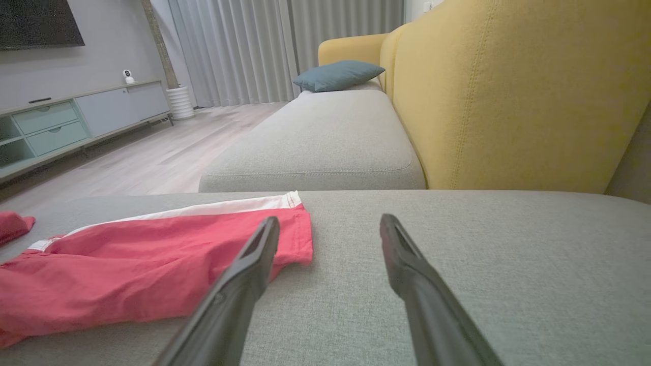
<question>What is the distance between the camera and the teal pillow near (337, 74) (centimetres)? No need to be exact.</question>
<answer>151</answer>
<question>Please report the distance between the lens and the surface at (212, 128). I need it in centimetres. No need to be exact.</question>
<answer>256</answer>
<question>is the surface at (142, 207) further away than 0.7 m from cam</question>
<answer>Nope</answer>
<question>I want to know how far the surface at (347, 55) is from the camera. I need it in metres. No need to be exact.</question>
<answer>2.47</answer>
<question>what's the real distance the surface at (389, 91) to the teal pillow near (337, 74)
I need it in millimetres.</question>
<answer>327</answer>
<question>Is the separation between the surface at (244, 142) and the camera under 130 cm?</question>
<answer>Yep</answer>
